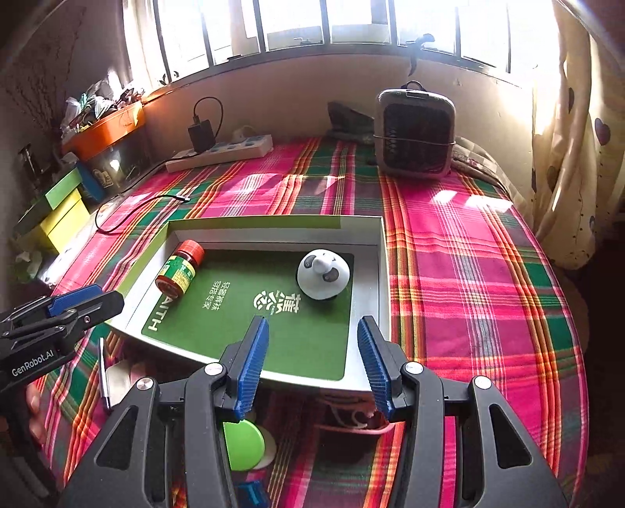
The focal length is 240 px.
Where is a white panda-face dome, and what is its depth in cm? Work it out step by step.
Pixel: (323, 274)
Opposite edges: (301, 260), (343, 290)
Size in the image = sqrt((343 - 301)**2 + (290 - 260)**2) = 52 px
Physical size ~ 4.3 cm
Depth = focal length * physical size / size in the image = 240 * 4.3 / 52 = 19.8 cm
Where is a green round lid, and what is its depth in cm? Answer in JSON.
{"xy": [244, 446], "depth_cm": 10.0}
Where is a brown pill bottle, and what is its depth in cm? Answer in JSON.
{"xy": [180, 270], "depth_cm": 20.0}
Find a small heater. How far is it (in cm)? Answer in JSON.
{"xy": [414, 133], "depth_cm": 27.3}
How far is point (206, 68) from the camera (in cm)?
39.7
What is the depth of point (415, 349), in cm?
15.7
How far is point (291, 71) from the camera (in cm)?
39.0
